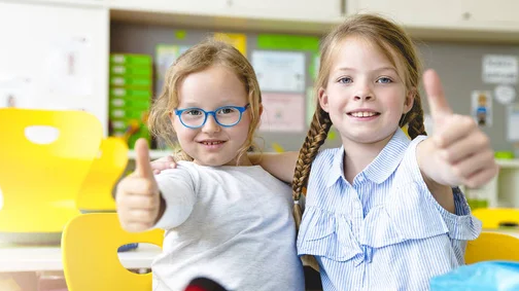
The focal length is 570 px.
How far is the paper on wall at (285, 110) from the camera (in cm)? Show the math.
Edge pixels: (261, 115), (305, 115)
True size: about 25.9 cm
Size in pixels = 305 - 261 = 44 px
Distance from the camera = focal length * true size / size in pixels = 570 * 25.9 / 44 = 335.5 cm
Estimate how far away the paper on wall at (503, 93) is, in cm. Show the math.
Edge pixels: (494, 94), (516, 94)
True size: about 13.5 cm
Size in pixels = 516 - 494 = 22 px
Distance from the camera = focal length * true size / size in pixels = 570 * 13.5 / 22 = 349.8 cm
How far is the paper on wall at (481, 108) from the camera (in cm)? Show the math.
Edge pixels: (481, 90), (481, 126)
True size: about 22.3 cm
Size in pixels = 126 - 90 = 36 px
Distance from the camera = focal length * true size / size in pixels = 570 * 22.3 / 36 = 353.1 cm
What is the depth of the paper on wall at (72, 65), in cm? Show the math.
Edge pixels: (70, 37), (69, 95)
True size: about 28.7 cm
Size in pixels = sqrt((70 - 69)^2 + (95 - 37)^2) = 58 px
Distance from the camera = focal length * true size / size in pixels = 570 * 28.7 / 58 = 282.1 cm
